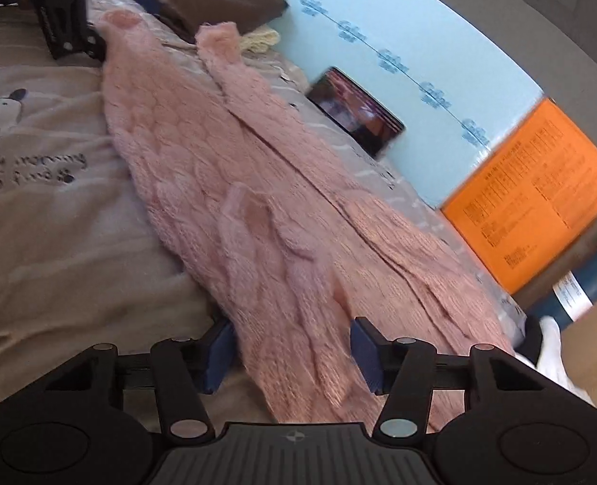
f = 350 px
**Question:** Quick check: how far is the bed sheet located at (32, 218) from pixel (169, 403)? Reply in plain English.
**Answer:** That's roughly 12.0 centimetres.

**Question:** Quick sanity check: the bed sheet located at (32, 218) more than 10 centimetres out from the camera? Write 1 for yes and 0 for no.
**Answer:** 1

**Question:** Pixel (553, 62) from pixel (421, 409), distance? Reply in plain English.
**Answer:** I get 444.2 centimetres.

